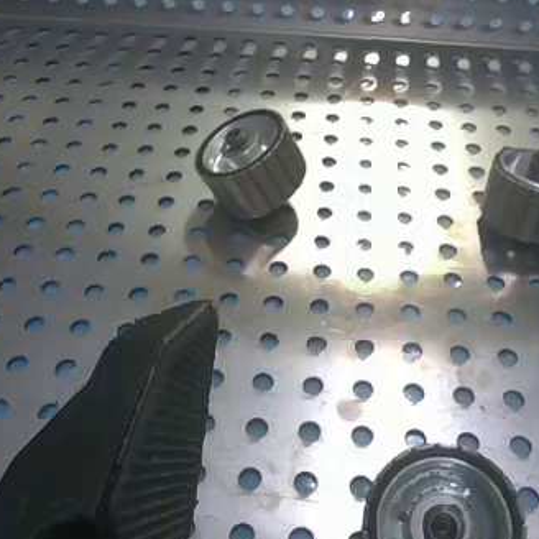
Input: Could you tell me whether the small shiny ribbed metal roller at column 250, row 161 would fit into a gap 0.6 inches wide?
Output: No
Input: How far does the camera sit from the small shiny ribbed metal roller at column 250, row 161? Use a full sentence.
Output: The camera's distance to the small shiny ribbed metal roller at column 250, row 161 comes out to 8.5 inches.
